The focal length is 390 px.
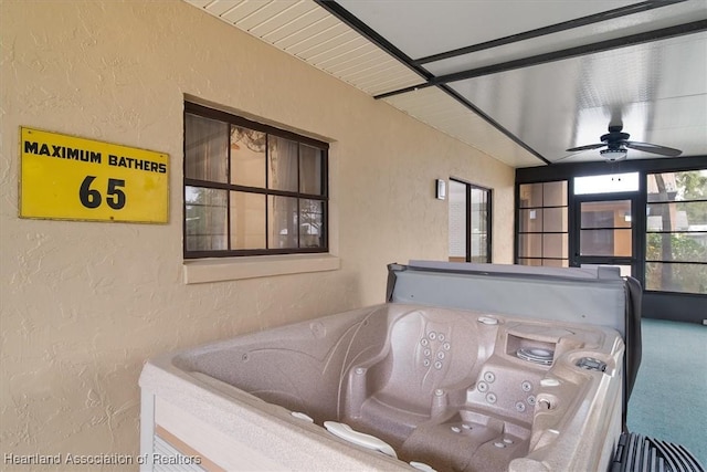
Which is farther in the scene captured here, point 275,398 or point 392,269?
point 392,269

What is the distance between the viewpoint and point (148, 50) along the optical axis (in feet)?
5.21

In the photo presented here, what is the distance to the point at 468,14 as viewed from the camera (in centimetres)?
185

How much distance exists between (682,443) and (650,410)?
46 cm

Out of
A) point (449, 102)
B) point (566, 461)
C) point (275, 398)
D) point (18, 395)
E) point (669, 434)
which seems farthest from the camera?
point (449, 102)

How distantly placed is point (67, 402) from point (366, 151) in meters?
2.24

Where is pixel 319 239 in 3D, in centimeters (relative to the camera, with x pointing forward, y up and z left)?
(265, -2, 23)

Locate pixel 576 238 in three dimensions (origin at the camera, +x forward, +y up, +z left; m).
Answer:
(5.95, -0.03, -3.42)

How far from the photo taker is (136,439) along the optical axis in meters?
1.57

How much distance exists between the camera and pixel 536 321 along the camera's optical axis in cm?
208

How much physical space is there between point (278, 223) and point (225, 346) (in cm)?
93

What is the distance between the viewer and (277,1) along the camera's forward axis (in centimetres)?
173

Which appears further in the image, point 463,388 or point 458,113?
point 458,113

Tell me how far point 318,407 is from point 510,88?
249 centimetres

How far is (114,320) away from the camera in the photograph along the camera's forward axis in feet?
4.90

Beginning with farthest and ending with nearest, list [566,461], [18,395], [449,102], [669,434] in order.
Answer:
[449,102] > [669,434] > [18,395] > [566,461]

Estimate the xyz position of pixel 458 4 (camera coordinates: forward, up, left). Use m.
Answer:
(1.77, 1.06, -0.48)

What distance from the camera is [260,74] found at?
6.81ft

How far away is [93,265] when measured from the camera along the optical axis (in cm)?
144

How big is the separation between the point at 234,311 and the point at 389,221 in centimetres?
159

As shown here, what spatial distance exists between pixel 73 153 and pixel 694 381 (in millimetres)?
4219

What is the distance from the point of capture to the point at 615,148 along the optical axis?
363 centimetres

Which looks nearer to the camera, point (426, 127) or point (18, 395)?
point (18, 395)
